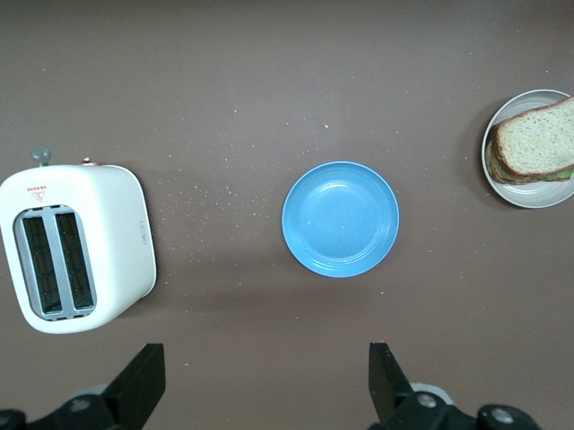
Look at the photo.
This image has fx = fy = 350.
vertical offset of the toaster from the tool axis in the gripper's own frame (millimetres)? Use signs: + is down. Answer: -33
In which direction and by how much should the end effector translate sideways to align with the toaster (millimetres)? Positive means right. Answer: -273
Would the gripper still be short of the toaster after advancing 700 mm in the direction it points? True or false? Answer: False.
